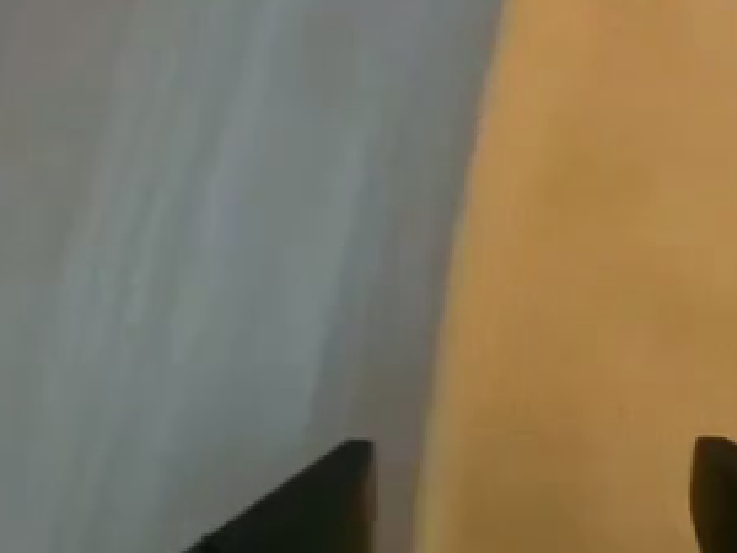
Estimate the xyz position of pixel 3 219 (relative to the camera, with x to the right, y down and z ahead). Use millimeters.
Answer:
(-63, -9, 148)

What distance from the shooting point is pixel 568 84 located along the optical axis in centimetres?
14.8

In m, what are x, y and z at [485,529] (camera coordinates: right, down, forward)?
(0.020, 0.044, 0.134)

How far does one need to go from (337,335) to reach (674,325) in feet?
0.200

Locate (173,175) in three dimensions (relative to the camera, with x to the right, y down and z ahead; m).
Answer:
(-0.034, -0.018, 0.148)

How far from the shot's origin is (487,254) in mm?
142

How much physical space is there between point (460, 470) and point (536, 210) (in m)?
0.049

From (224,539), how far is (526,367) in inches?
2.98

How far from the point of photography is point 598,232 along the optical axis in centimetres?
14.2

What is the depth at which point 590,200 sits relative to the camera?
0.143 meters

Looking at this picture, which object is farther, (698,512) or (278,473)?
(278,473)

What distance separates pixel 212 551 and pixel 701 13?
0.134m

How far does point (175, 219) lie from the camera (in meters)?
0.147

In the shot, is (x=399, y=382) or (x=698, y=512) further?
(x=399, y=382)

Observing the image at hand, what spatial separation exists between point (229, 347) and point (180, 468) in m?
0.022

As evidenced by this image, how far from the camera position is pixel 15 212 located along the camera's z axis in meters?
0.148

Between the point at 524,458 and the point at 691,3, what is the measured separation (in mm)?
93

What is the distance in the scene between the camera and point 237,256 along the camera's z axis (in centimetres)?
14.6

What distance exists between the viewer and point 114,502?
5.51 inches

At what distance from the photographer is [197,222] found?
147 mm
